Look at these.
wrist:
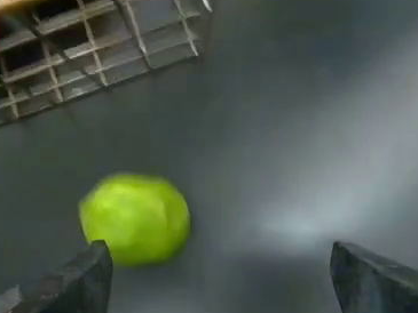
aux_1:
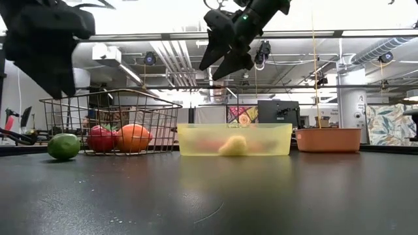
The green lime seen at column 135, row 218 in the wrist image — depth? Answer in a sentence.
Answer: The camera is separated from the green lime seen at column 135, row 218 in the wrist image by 0.172 m.
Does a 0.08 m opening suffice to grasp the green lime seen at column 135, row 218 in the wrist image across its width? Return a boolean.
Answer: True
